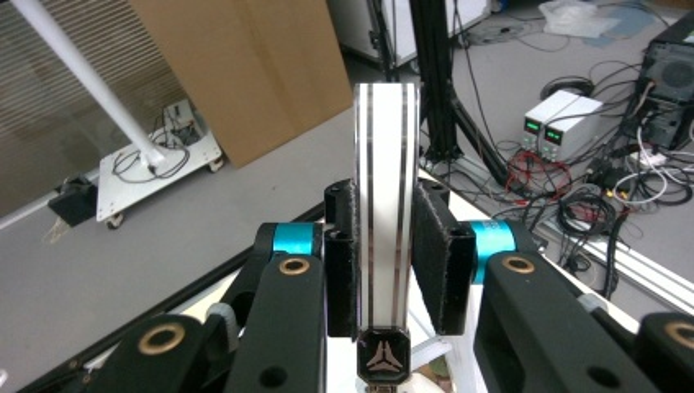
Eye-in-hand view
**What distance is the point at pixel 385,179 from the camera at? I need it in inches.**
about 3.4 inches

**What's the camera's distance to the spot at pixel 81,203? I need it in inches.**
about 73.4 inches

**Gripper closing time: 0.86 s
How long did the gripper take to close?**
The gripper took 0.86 s to close.

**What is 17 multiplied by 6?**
17 multiplied by 6 is 102.

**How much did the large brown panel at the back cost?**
The photo can't show what the brown panel cost, so I can't tell.

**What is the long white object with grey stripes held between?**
The black gripper jaws

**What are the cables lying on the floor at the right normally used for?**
They are normally used to carry electrical power or signals between devices.

